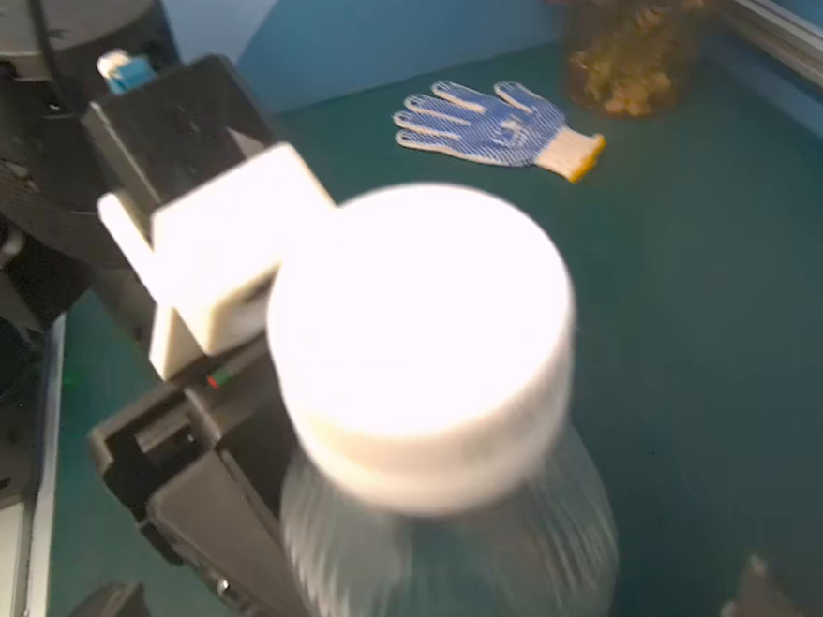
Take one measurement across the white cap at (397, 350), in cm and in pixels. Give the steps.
Physical size ≈ 3.6 cm
Opposite edges: (271, 350), (572, 350)
Size in pixels = 572 - 271 = 301 px
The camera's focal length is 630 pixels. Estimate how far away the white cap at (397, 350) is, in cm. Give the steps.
Depth = focal length * physical size / size in pixels = 630 * 3.6 / 301 = 7.5 cm
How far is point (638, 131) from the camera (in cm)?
66.4
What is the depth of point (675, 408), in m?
0.43
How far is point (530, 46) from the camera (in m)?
0.81
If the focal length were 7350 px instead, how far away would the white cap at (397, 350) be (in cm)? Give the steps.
Depth = focal length * physical size / size in pixels = 7350 * 3.6 / 301 = 87.9 cm
